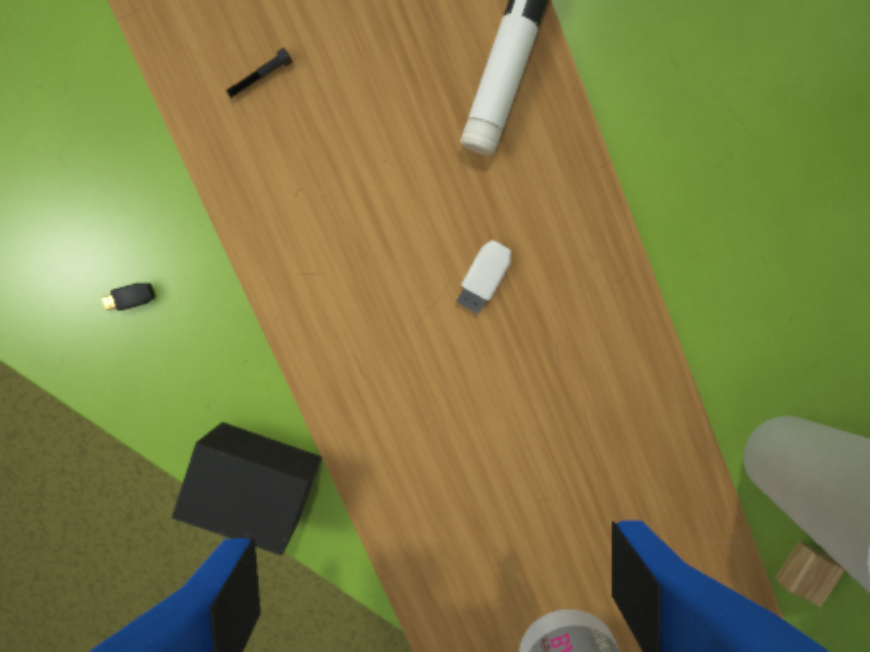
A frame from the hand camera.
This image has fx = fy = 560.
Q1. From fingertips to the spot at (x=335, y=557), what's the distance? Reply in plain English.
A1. Measured at the fingertips, my distance to the spot at (x=335, y=557) is 21.8 centimetres.

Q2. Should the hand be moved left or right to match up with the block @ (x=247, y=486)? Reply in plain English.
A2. In this image, the block @ (x=247, y=486) sits on the gripper's left.

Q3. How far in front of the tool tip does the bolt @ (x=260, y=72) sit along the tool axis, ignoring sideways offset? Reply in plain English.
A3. To be level with the bolt @ (x=260, y=72), the gripper must still advance 17.6 centimetres.

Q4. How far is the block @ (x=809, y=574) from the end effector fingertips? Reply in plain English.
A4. The distance separating the block @ (x=809, y=574) from the fingertips is 28.9 centimetres.

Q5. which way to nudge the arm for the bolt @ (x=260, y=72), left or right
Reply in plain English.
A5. In the photo, the bolt @ (x=260, y=72) is found to the left of the gripper.

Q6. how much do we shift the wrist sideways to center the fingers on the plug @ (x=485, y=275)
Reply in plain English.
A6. The TCP must translate sideways to align with the plug @ (x=485, y=275), by 3.0 centimetres to the right.

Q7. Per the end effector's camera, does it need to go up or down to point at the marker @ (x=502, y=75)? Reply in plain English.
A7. Going by the hand-eye camera, the hand must shift toward the marker @ (x=502, y=75) up.

